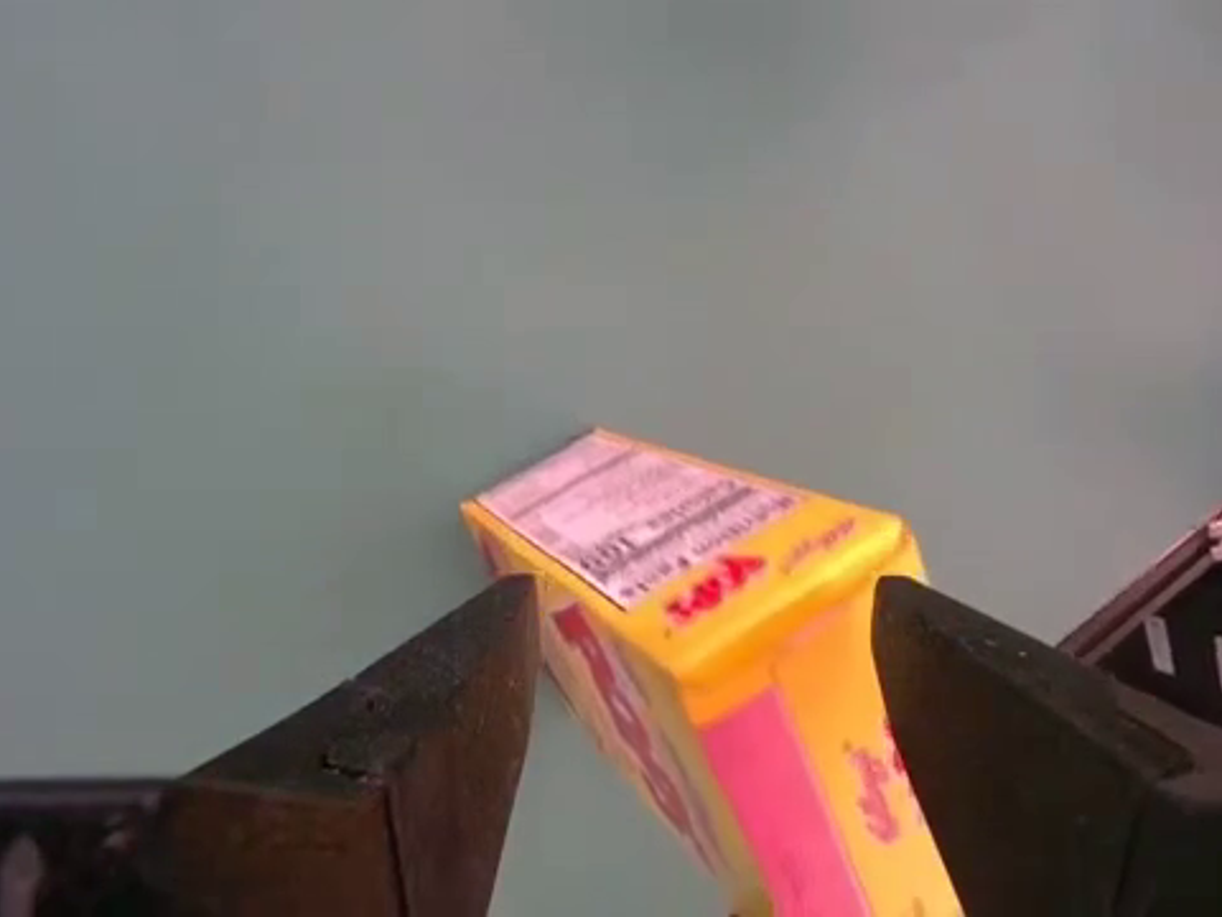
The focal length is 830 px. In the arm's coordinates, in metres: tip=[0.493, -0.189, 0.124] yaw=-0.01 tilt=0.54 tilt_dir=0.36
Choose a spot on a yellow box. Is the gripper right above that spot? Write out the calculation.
Yellow box: pixel (688, 592)
Spot straight below the gripper: (657, 584)
Error right in the picture ≈ 0.005 m
Error up in the picture ≈ -0.002 m
Picture right, in the arm's axes = (cos(yaw), sin(yaw)) = (cos(-0.01), sin(-0.01)) = (1.000, -0.010)
Picture up, in the arm's axes = (-sin(yaw), cos(yaw)) = (0.010, 1.000)
Move = error right × picture right + error up × picture up = 0.005 × (1.000, -0.010) + (-0.002) × (0.010, 1.000) = (0.005, -0.002) m
New position = tip + move = (0.493, -0.189) + (0.005, -0.002) = (0.498, -0.191) m
Distance to move = √(0.005² + (-0.002)²) = 0.005 m
Lined up (within 0.02 m)? 0.005 < 0.02, so yes
